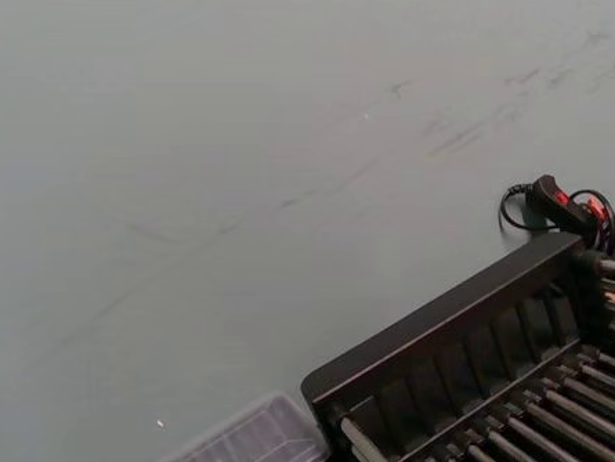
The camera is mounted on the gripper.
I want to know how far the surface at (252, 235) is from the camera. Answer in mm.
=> ~414 mm
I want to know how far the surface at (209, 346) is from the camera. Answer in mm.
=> ~424 mm
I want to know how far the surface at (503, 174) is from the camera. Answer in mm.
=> ~484 mm
